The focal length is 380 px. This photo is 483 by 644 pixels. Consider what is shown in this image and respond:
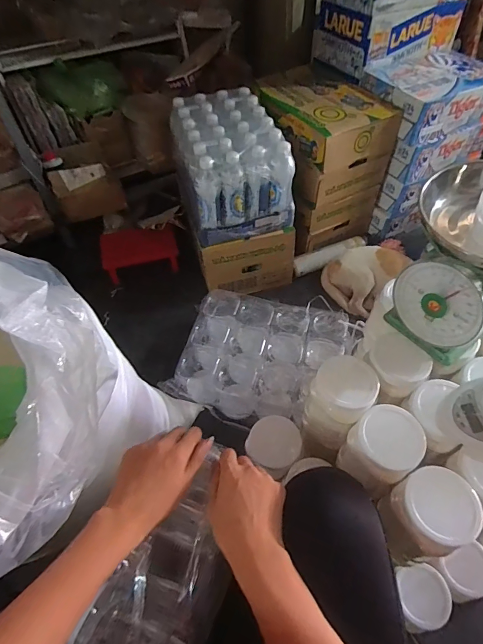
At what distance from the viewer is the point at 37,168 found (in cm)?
122.3

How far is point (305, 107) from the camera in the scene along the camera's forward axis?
1.067 meters

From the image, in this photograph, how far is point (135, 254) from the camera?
48.80 inches

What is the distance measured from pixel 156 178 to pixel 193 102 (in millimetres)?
400

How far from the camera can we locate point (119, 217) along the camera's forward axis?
1.404 metres

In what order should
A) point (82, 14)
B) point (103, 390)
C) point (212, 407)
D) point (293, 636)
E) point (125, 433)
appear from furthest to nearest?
point (82, 14)
point (212, 407)
point (125, 433)
point (103, 390)
point (293, 636)

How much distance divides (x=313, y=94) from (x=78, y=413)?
43.43 inches

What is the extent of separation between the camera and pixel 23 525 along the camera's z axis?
37.4cm

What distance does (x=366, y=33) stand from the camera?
1059mm

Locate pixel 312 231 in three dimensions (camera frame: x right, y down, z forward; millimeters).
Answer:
(223, -286, 1196)

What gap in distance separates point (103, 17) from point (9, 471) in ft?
4.634

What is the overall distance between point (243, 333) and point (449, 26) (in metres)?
1.142

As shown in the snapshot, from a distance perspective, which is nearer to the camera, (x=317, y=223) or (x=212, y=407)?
(x=212, y=407)

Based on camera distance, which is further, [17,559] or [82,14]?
[82,14]

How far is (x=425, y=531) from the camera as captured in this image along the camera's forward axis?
0.477m

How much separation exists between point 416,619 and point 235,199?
928 mm

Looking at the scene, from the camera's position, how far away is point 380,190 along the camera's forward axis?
124.9 cm

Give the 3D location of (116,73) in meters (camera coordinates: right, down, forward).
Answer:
(-0.440, -0.876, 1.343)

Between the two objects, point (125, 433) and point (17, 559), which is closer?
point (17, 559)

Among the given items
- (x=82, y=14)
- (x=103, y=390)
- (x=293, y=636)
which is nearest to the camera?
(x=293, y=636)

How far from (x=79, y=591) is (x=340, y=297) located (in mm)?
1002

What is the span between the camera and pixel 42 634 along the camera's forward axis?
0.334 meters

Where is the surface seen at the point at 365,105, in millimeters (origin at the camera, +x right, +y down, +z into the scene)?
(354, -616, 1069)
